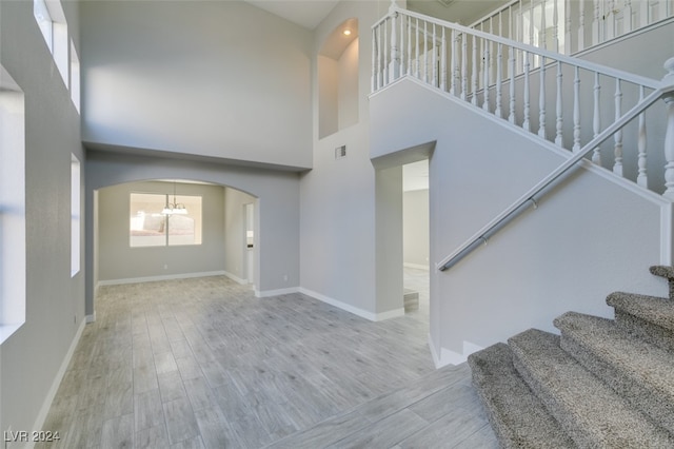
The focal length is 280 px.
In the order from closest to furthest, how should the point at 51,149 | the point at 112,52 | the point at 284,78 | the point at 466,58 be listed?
the point at 51,149, the point at 466,58, the point at 112,52, the point at 284,78

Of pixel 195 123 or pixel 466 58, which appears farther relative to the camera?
pixel 195 123

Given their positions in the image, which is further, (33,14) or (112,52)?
(112,52)

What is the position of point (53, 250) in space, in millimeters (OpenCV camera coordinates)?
(-2518, 229, 2521)

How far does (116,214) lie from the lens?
745cm

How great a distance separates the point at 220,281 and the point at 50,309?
215 inches

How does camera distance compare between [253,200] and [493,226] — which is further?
[253,200]

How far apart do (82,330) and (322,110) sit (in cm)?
558

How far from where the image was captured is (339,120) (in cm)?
634

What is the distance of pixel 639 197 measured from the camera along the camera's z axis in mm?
1774

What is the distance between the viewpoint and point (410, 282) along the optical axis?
762cm

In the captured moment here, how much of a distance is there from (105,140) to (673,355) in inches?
239

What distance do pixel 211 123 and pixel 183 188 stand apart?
13.3ft

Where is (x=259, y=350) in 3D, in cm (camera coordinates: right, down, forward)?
(-96, 156, 353)

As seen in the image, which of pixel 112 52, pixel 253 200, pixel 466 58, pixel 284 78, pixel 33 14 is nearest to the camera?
pixel 33 14

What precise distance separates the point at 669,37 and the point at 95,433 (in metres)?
5.20

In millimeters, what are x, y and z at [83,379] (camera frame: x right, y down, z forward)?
(-2516, 1543, 2822)

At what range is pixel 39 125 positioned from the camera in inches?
83.8

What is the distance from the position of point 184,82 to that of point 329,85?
9.33 ft

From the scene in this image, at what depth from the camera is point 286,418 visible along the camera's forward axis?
7.44 ft

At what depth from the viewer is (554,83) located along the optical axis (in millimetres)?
2641

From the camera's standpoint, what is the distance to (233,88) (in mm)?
5242

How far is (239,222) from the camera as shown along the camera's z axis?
7.88 meters
